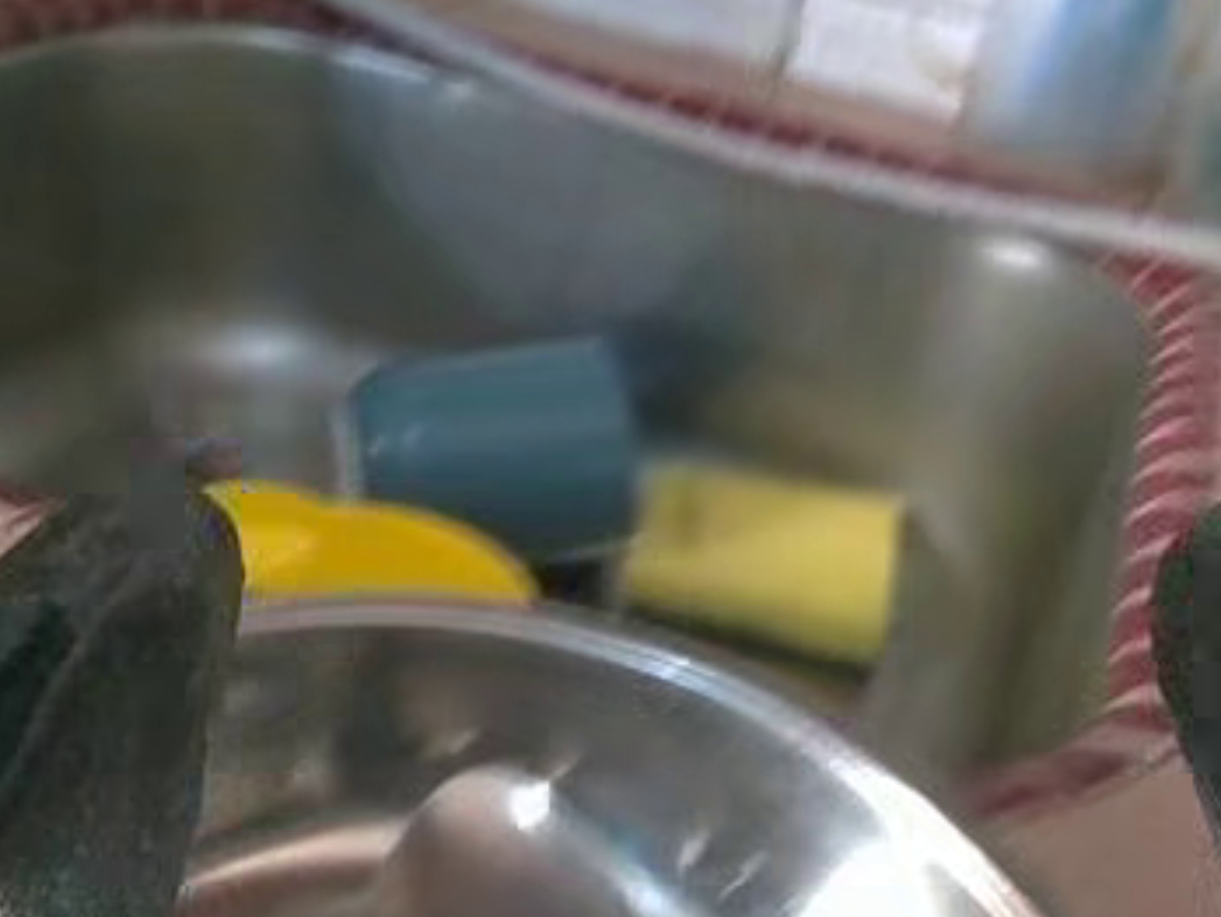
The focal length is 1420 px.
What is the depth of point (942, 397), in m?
0.491
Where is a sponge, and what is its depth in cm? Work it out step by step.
Location: (781, 561)
Opposite edges: (634, 538), (893, 582)
Apparent size = sqrt((893 - 634)^2 + (582 - 538)^2) = 263 px
Physical size ≈ 9.1 cm
Depth = focal length * physical size / apparent size = 1420 * 9.1 / 263 = 49.1 cm
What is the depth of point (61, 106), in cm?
50.9
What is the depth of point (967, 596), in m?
0.481
